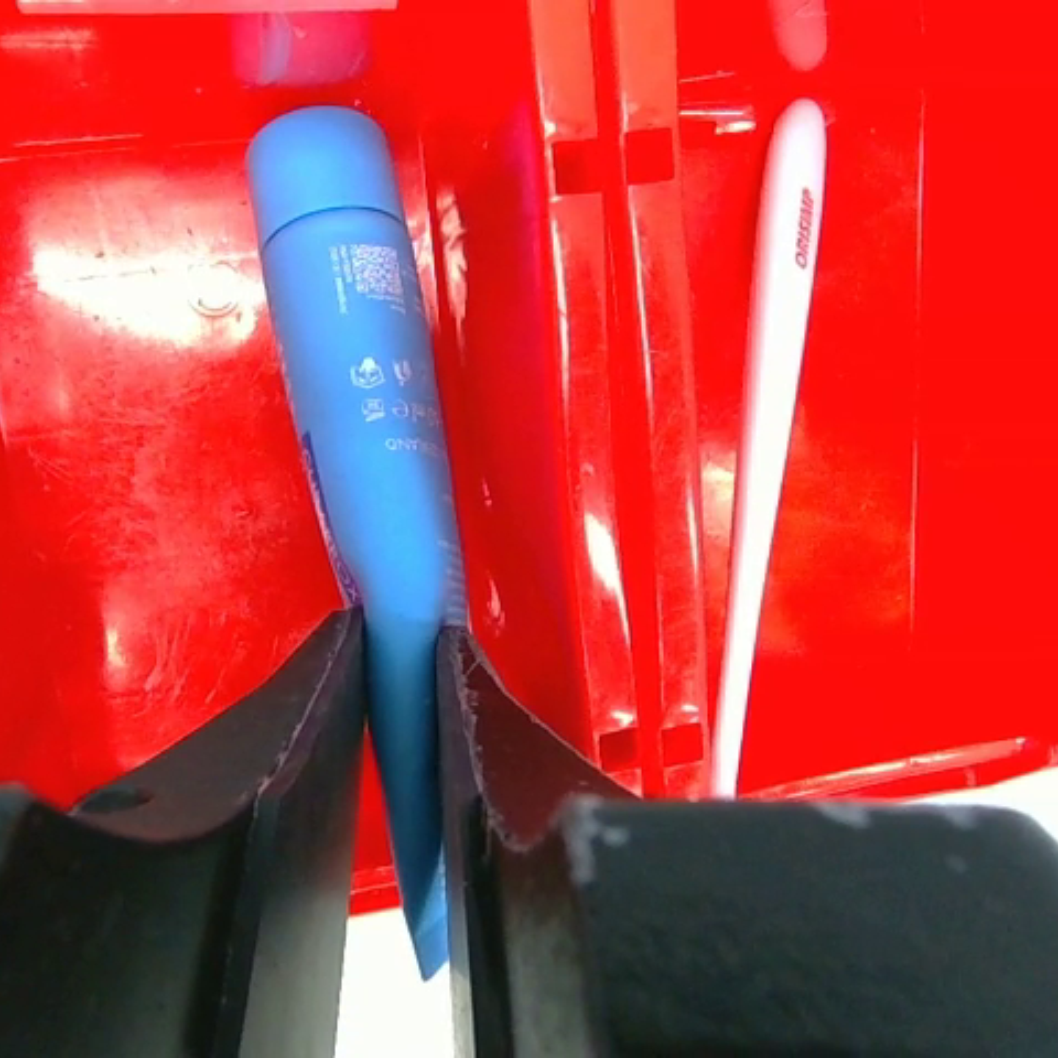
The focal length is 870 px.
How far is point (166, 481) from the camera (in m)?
0.190
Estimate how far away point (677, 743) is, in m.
0.139
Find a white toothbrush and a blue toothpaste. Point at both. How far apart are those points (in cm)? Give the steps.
White toothbrush: pixel (790, 214), depth: about 18.6 cm
Blue toothpaste: pixel (338, 258), depth: about 14.9 cm
Gap in the image plane: about 9.6 cm
Depth gap = 18.6 - 14.9 = 3.7 cm
Straight-line distance = sqrt(gap in the image plane^2 + depth gap^2) = sqrt(9.6^2 + 3.7^2) = 10.3 cm
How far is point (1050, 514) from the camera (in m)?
0.197
